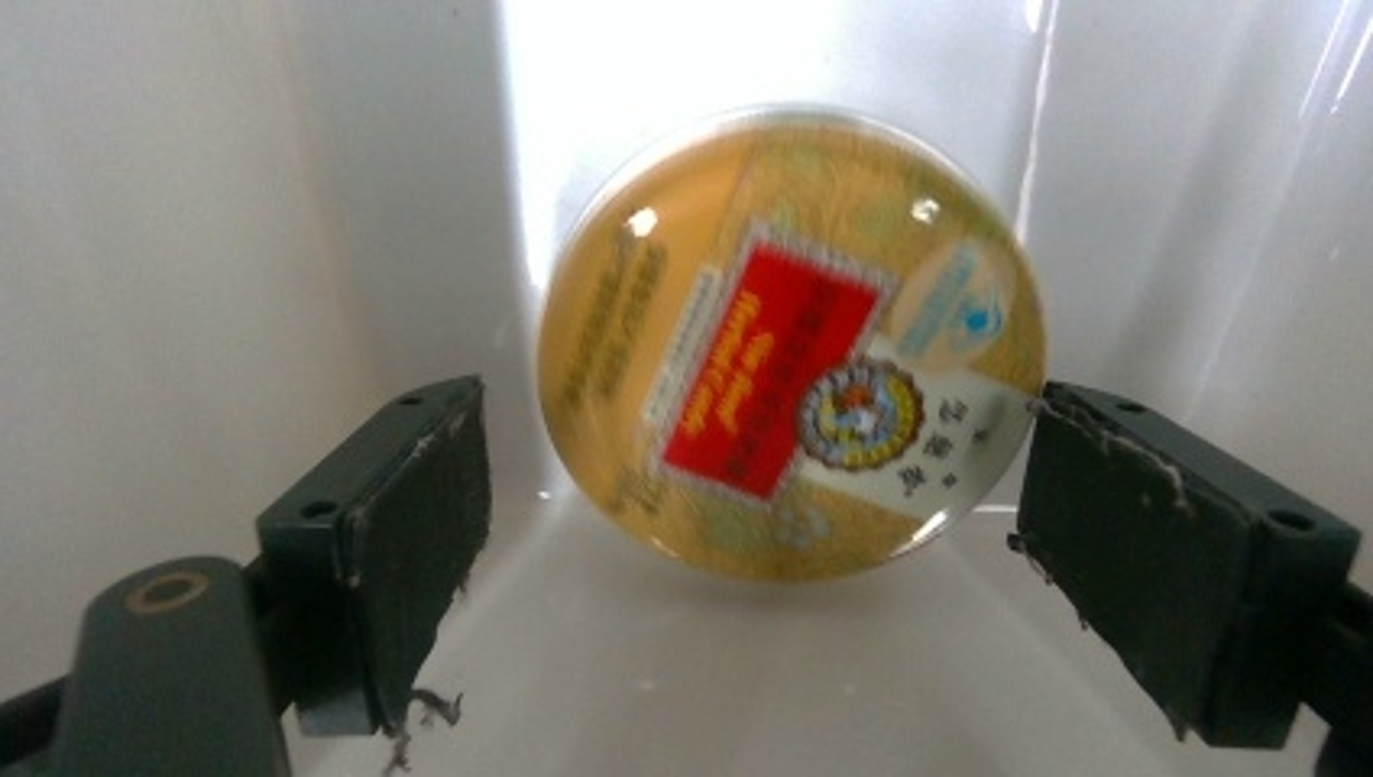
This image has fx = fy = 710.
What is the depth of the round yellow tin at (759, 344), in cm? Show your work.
Real span ≈ 6.9 cm
Edge pixels: (539, 344), (1044, 344)
Span in pixels = 1044 − 539 = 505 px
Depth = focal length × real span ÷ span in pixels = 710 × 6.9 ÷ 505 = 9.7 cm
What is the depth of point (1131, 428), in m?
0.079
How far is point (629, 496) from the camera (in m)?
0.105
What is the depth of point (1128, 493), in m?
0.077
